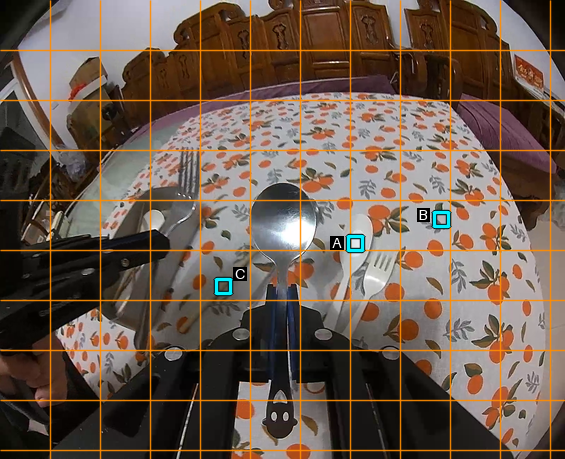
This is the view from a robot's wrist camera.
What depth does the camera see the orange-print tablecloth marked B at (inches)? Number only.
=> 8.5
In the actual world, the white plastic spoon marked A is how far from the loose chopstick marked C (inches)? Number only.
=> 6.0
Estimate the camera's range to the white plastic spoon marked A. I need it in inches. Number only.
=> 8.5
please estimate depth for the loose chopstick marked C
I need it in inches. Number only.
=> 9.4
